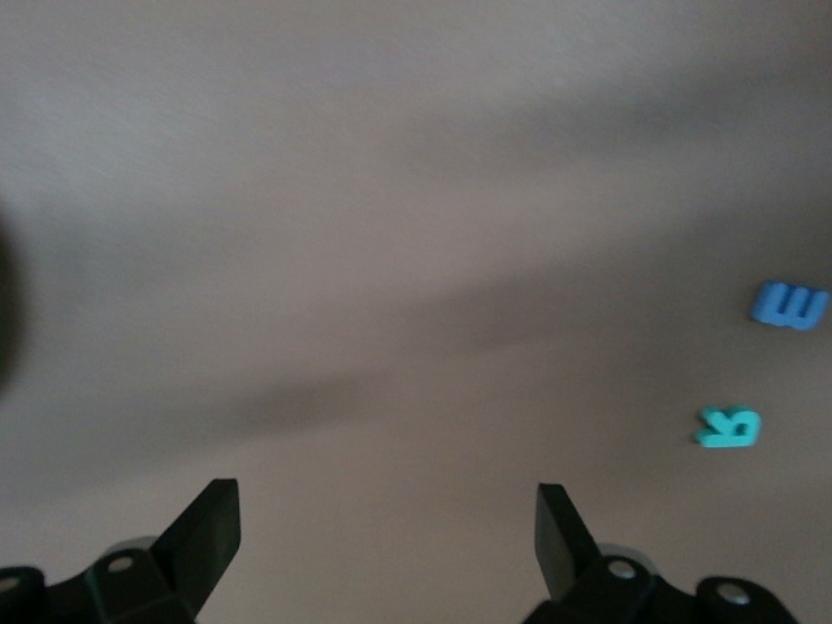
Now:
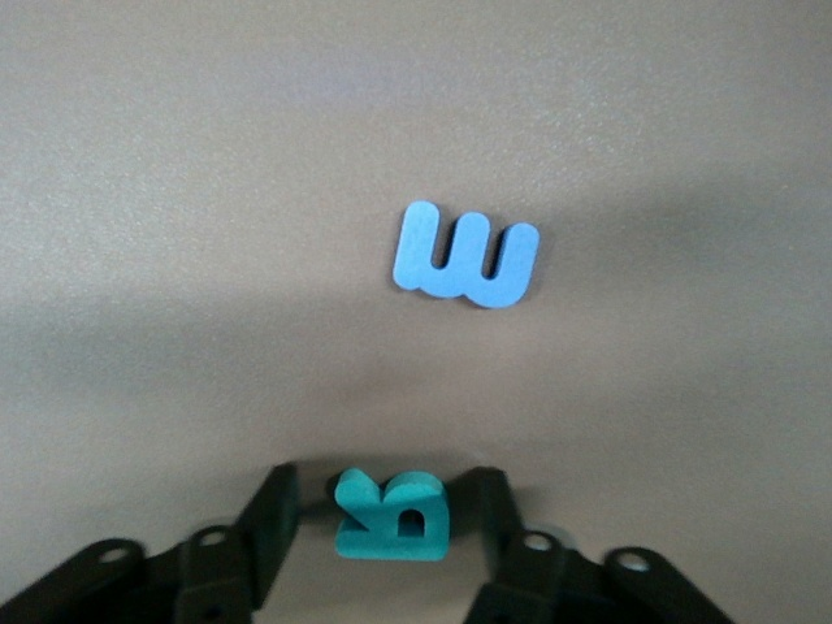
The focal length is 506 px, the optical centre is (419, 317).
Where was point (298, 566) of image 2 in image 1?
[673, 454]
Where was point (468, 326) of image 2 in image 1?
[778, 337]
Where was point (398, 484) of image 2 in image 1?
[736, 412]
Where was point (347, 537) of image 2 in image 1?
[711, 437]
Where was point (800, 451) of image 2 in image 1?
out of view
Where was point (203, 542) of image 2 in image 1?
on the gripper
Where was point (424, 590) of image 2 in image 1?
[728, 461]
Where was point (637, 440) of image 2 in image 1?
out of view
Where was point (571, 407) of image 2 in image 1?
[815, 372]
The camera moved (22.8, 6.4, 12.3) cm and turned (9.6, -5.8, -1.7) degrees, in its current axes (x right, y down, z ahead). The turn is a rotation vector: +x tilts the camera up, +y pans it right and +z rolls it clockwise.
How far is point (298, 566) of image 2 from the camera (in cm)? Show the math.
Same point in image 1: (673, 454)
Lens distortion: small
Corrected for the turn = (673, 454) rotated by (-9.6, 5.8, 1.7) degrees = (755, 572)
Disparity in x = 755 − 298 = 457 px
Pixels from centre = 755 − 419 = 336 px
Depth = (focal length × move right − pixels from centre × move ahead) / disparity = (506 × 22.8 − 336 × 12.3) / 457 = (11536.8 − 4132.8) / 457 = 7404 / 457 = 16.2 cm
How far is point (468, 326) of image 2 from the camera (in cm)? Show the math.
Same point in image 1: (778, 337)
Lens distortion: small
Corrected for the turn = (778, 337) rotated by (-9.6, 5.8, 1.7) degrees = (869, 442)
Disparity in x = 869 − 468 = 401 px
Pixels from centre = 869 − 419 = 450 px
Depth = (focal length × move right − pixels from centre × move ahead) / disparity = (506 × 22.8 − 450 × 12.3) / 401 = (11536.8 − 5535) / 401 = 6001.8 / 401 = 15.0 cm
